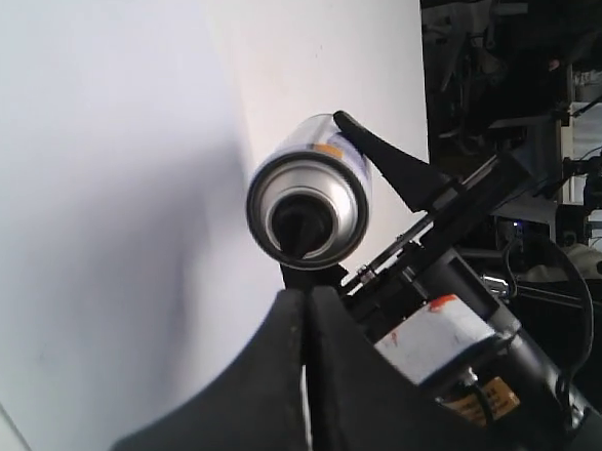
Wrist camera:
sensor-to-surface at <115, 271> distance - 0.272 metres.
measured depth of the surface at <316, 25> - 0.456 metres.
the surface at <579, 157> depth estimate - 2.776 metres.
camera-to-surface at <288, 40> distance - 0.419 metres.
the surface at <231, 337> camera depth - 0.354 metres.
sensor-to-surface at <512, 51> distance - 2.791 metres.
